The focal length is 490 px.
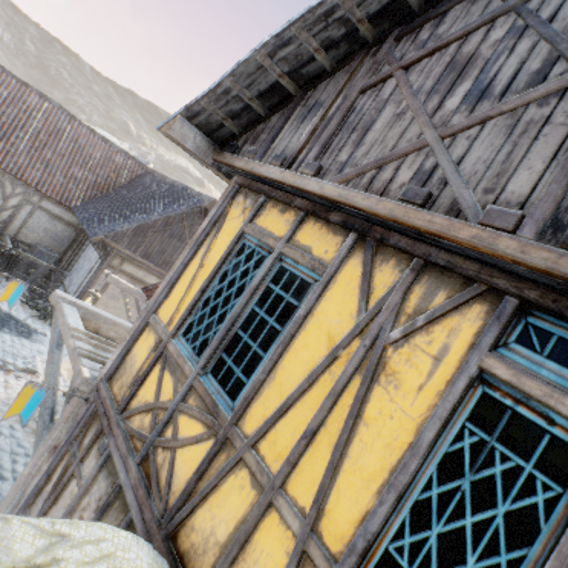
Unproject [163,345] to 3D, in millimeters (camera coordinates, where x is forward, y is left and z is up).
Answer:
(5147, 1242, -611)

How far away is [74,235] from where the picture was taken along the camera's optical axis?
19249mm

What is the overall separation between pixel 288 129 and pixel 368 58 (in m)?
1.03

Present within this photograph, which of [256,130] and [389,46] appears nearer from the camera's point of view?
[389,46]

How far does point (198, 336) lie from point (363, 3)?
3.45m

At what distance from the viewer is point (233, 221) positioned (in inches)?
213

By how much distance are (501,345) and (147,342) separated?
3.90m

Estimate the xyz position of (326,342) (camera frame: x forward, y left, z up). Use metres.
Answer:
(3.59, -0.32, -0.41)

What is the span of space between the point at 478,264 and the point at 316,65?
295cm

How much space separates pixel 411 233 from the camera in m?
3.27

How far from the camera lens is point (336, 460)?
306 centimetres

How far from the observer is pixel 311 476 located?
125 inches

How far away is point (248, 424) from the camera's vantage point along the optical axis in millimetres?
3773

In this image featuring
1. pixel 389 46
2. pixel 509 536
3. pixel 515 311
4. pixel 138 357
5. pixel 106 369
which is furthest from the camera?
pixel 106 369

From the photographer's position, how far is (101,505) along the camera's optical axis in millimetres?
4636

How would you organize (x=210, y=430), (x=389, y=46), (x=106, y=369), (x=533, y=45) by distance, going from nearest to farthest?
1. (x=533, y=45)
2. (x=210, y=430)
3. (x=389, y=46)
4. (x=106, y=369)

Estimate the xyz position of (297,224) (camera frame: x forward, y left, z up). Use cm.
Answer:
(447, -13, 56)

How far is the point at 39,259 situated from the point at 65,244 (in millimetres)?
2184

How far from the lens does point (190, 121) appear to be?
563cm

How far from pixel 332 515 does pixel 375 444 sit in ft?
1.55

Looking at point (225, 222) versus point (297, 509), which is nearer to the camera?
point (297, 509)

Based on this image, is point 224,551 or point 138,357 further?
point 138,357

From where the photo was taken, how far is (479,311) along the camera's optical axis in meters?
2.84
